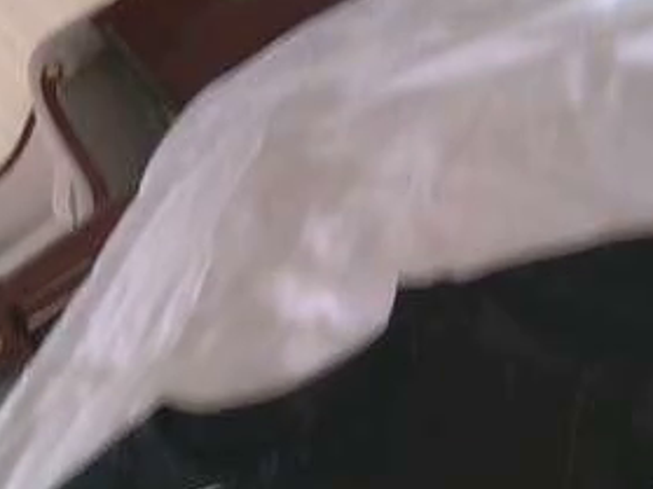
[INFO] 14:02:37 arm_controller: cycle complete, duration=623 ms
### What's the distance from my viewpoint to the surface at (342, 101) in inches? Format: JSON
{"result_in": 37.1}

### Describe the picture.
A blurry, tilted view shows a whitish, thin sheet of material draped across a dark surface, with reddish-brown wooden furniture behind it.

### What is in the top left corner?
It looks like part of a chair or sofa with pale upholstery and a reddish-brown wooden frame.

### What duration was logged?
The logged duration was 623 ms.

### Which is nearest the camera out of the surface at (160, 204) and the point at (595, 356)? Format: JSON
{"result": "point at (595, 356)"}

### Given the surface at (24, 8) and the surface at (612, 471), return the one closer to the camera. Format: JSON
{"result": "surface at (612, 471)"}

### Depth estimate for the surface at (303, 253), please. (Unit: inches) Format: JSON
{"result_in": 25.9}

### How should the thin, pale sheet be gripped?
Gently pinch a loose edge.

